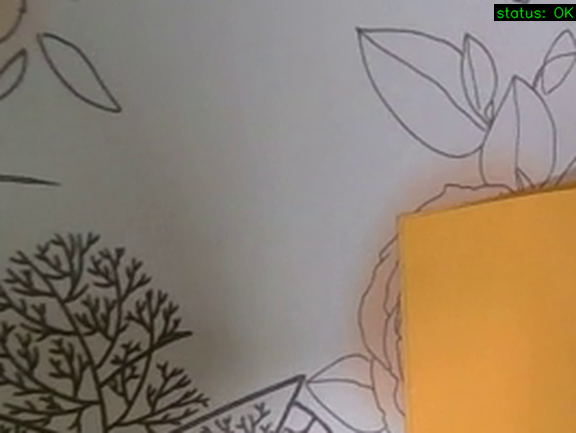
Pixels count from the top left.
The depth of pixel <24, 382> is 10 centimeters.
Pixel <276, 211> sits 11 centimeters from the camera.
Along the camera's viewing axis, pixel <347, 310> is 11 centimeters out.
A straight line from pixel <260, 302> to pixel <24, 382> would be 3 centimeters long.
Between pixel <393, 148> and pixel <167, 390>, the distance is 4 centimeters.
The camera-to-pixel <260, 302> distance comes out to 11 centimeters.
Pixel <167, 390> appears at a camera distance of 10 centimeters.
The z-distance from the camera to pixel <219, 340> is 11 centimeters.
